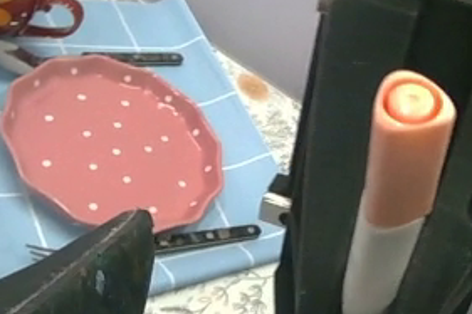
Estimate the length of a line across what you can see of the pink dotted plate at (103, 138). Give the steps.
Actual size ≈ 19.3 cm
Edges: (4, 112), (223, 179)
Size in pixels = √((223 - 4)² + (179 - 112)²) = 229 px
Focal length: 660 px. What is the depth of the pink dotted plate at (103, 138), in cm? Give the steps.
Depth = focal length × actual size / size in pixels = 660 × 19.3 / 229 = 55.6 cm
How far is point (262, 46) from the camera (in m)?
0.807
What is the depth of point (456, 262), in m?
0.158
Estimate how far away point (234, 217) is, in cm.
61.2
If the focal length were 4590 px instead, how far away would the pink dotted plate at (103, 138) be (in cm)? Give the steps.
Depth = focal length × actual size / size in pixels = 4590 × 19.3 / 229 = 386.8 cm
